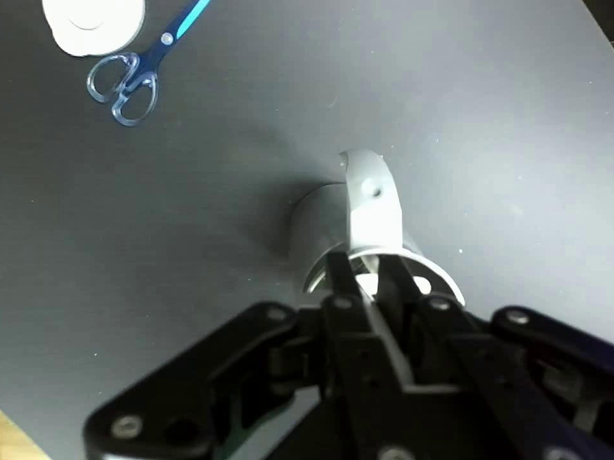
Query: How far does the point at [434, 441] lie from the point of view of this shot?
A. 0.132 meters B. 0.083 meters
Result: B. 0.083 meters
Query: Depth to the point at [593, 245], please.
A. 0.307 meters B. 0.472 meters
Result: B. 0.472 meters
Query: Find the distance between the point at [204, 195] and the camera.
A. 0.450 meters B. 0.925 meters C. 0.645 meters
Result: A. 0.450 meters
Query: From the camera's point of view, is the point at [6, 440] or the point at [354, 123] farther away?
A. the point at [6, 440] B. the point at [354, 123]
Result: A. the point at [6, 440]
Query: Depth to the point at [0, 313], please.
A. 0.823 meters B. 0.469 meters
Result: B. 0.469 meters
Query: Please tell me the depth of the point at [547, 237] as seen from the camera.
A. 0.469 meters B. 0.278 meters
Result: A. 0.469 meters
